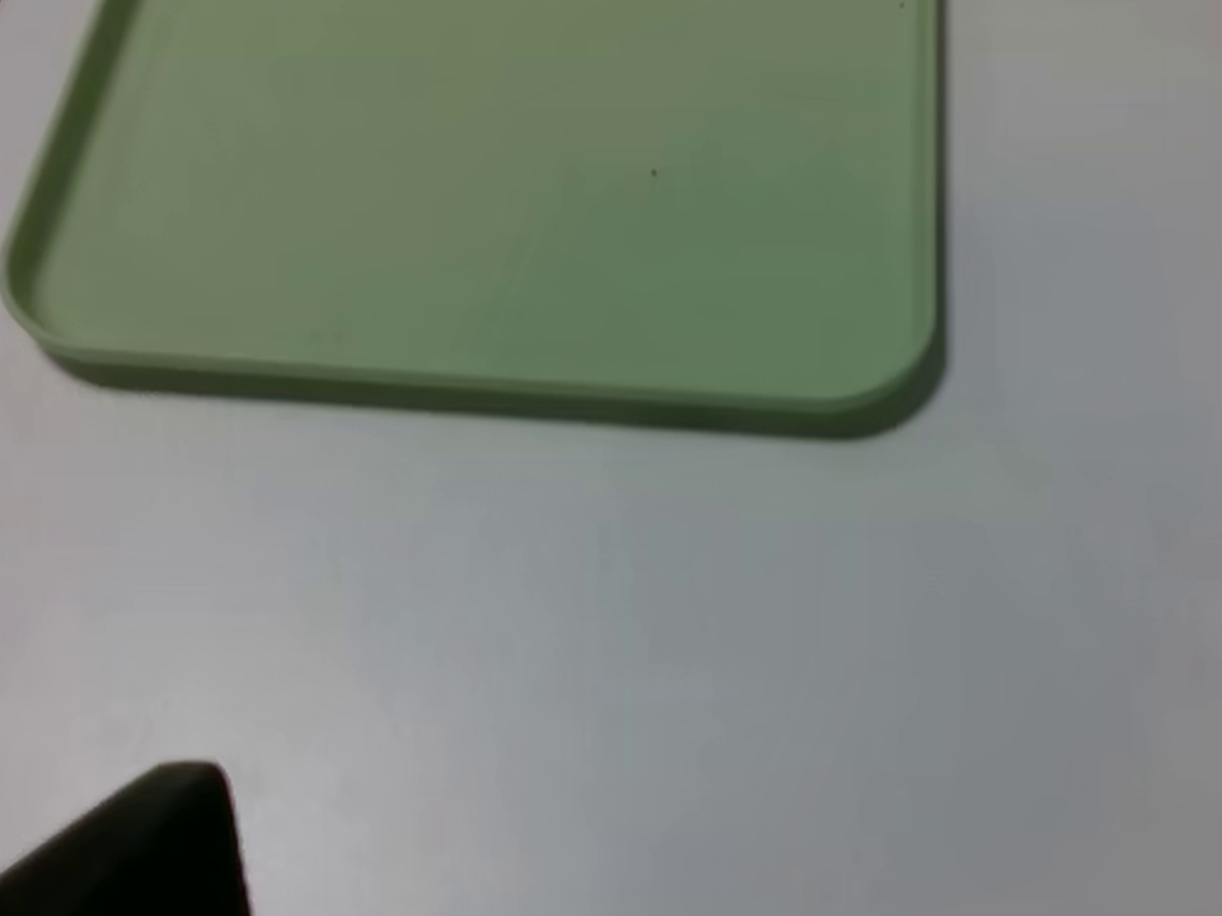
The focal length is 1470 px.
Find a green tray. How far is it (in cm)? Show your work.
Position in the image: (501, 142)
Endpoints: (35, 168), (943, 168)
Apparent span = 943 - 35 = 908 px
Actual span ~ 27.1 cm
Depth = focal length * actual span / apparent span = 1470 * 27.1 / 908 = 43.9 cm
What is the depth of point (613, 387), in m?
0.411
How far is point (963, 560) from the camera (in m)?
0.397
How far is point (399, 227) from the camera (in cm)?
44.2
